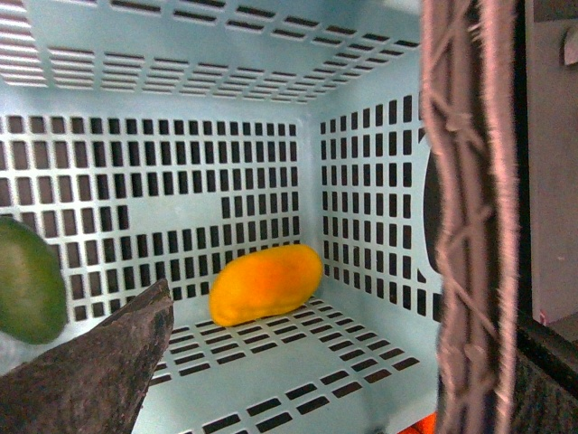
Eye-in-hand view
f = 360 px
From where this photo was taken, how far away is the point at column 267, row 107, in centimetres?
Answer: 36.7 centimeters
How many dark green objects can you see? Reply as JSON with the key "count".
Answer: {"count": 1}
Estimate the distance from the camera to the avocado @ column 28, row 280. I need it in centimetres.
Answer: 27.0 centimeters
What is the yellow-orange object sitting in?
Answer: a pale basket with holes
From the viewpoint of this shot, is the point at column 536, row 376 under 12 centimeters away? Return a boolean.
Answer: true
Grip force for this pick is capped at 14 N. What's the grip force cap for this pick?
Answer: The grip force cap is 14 N.
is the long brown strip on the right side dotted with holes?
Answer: Yes, it is
